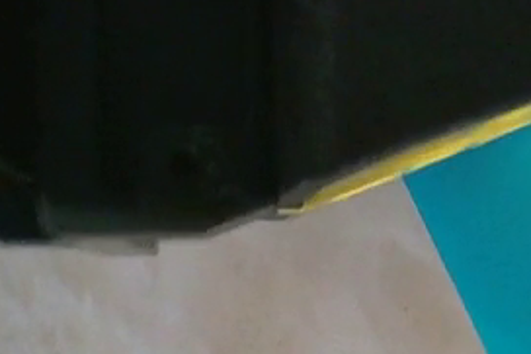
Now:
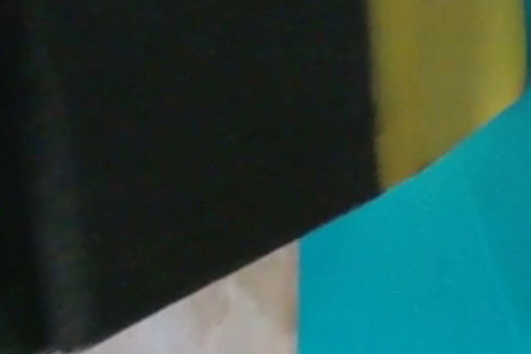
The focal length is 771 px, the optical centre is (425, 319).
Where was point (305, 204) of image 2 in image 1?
moved
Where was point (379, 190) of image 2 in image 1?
moved
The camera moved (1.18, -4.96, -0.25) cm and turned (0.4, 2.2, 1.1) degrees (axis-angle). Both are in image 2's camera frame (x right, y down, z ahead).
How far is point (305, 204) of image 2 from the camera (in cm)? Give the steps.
Match in image 1: it moved, so can't triangulate
Depth by eye ≈ 7.5 cm
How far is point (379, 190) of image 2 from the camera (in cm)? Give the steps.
Match in image 1: it moved, so can't triangulate
Depth by eye ≈ 8.0 cm
